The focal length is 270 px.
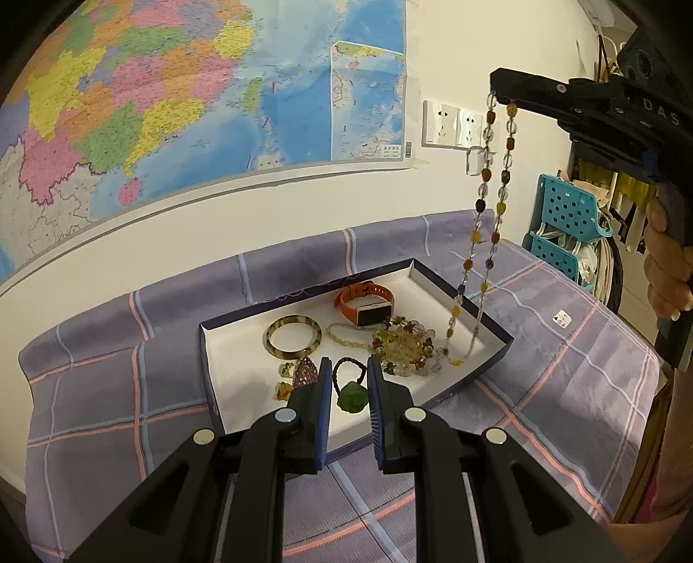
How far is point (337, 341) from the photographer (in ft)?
0.939

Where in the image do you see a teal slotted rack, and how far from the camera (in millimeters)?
[563, 225], 645 millimeters

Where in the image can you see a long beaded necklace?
(480, 205)

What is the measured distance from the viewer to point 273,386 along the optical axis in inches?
9.51

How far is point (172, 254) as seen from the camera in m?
0.302

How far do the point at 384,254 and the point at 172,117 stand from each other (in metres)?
0.391

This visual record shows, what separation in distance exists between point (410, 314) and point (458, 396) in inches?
4.87

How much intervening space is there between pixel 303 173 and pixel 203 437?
1.147 feet

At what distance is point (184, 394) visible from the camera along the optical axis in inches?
8.75

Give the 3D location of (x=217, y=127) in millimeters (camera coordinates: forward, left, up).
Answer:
(243, 157, 207)

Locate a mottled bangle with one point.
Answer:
(292, 337)

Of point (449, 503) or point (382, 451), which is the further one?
point (382, 451)

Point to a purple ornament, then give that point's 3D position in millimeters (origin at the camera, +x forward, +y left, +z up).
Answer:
[305,372], at (250, 41, -71)

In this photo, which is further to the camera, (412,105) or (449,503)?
(412,105)

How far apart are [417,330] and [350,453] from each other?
14.8cm

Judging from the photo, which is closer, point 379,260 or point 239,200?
point 239,200

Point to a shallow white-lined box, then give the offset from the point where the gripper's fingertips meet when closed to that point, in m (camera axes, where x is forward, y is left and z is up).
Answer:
(437,299), offset (0.216, -0.123, 0.035)

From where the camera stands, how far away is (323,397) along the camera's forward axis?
0.091 metres

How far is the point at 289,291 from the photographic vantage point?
39.5 cm

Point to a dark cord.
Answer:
(348, 359)

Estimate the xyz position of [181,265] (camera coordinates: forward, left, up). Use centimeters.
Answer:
(31.7, 23.1, 4.8)

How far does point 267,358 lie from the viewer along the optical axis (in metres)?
0.266

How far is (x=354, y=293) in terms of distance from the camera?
0.342 metres
